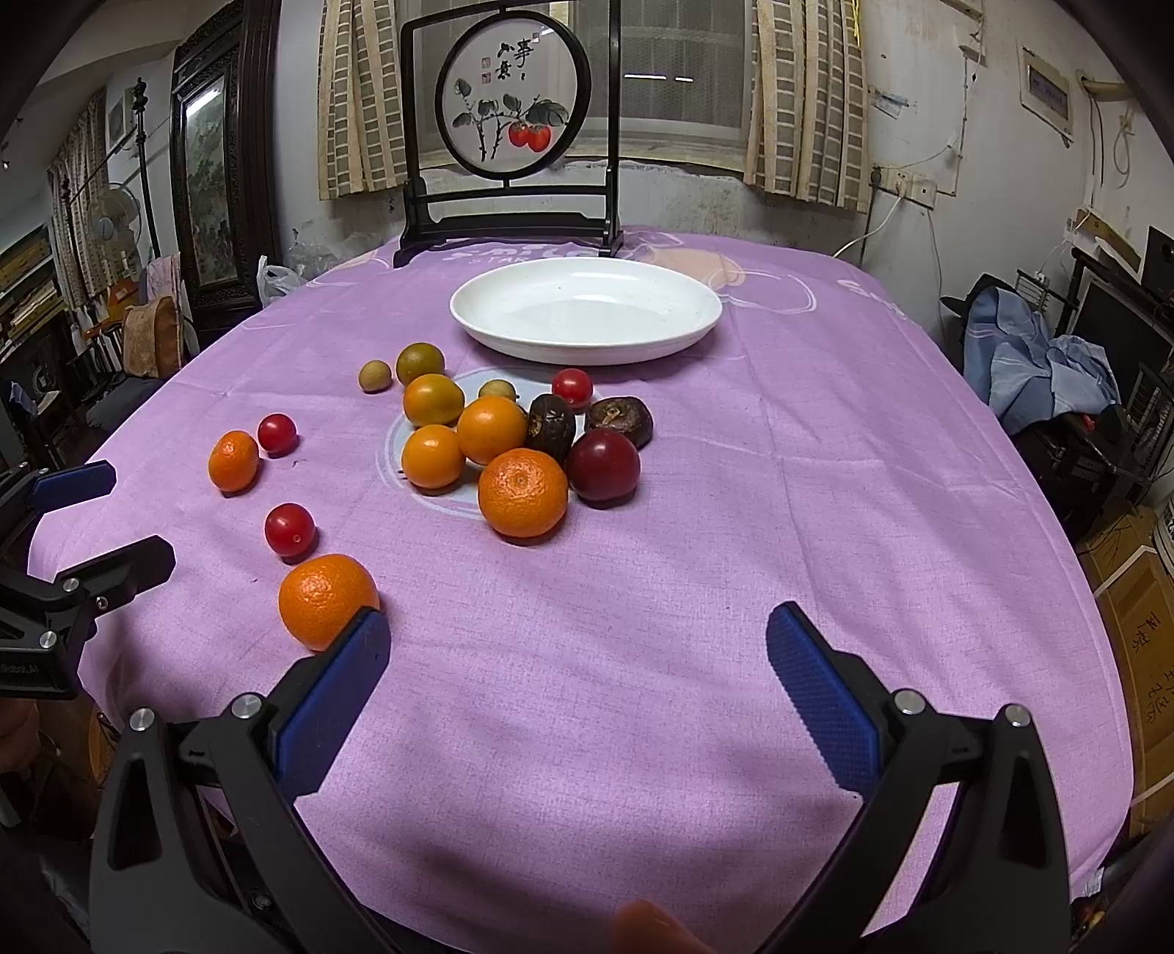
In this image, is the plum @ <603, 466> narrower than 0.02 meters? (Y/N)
N

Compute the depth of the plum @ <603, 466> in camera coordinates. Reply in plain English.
That's 0.225 meters.

